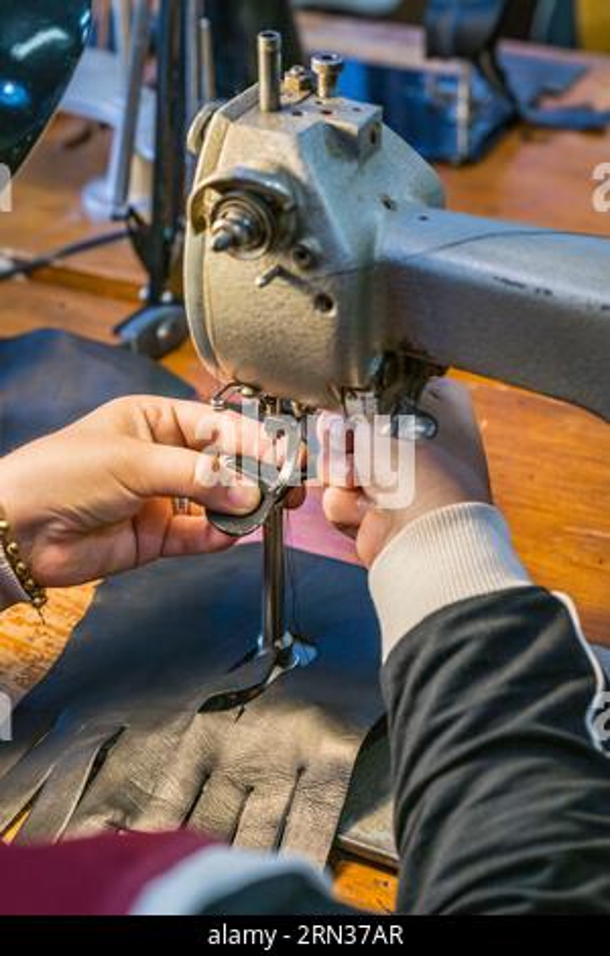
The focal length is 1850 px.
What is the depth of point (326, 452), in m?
1.059
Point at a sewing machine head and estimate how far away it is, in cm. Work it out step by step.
Position in the image: (293, 232)
Edge pixels: (277, 37), (285, 395)
Apparent size = sqrt((285 - 277)^2 + (395 - 37)^2) = 358 px
True size ≈ 18.5 cm
Depth = focal length * true size / apparent size = 1850 * 18.5 / 358 = 95.6 cm
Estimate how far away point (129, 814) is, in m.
1.063
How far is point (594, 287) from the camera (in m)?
0.931
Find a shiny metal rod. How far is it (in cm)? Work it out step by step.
Position in the image: (269, 70)
Edge pixels: (269, 31), (269, 110)
Apparent size = 110 - 31 = 79 px
True size ≈ 4.1 cm
Depth = focal length * true size / apparent size = 1850 * 4.1 / 79 = 96.0 cm
